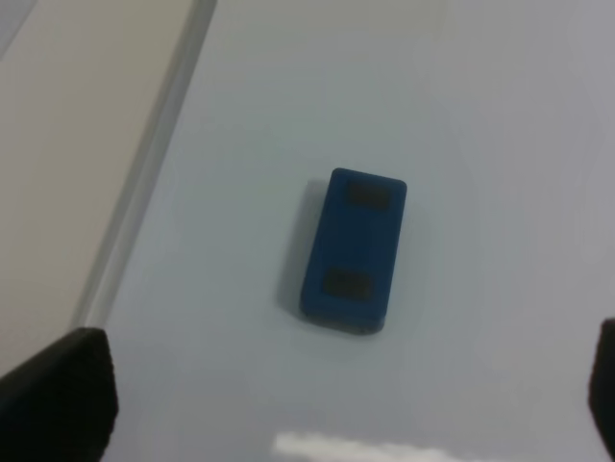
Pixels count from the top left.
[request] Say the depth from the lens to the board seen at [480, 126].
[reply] 46.7 cm
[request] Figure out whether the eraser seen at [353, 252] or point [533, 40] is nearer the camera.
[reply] the eraser seen at [353, 252]
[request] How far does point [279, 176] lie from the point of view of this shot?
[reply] 44.4 cm
